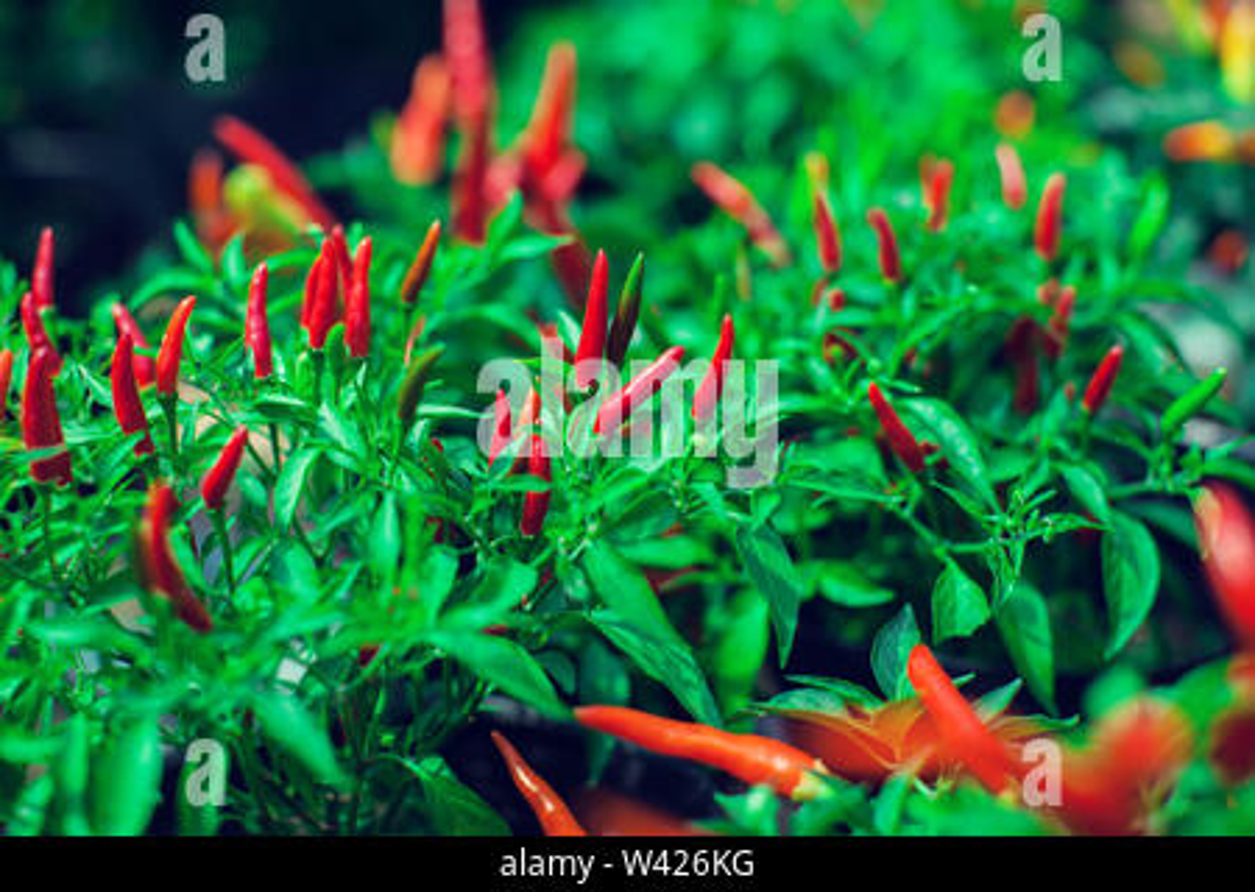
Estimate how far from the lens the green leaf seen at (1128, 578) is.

Roughly 498 millimeters

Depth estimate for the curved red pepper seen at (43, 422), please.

Roughly 442 millimeters

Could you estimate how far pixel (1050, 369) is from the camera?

Roughly 574 millimeters

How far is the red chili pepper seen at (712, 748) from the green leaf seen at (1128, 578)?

Roughly 122 millimeters

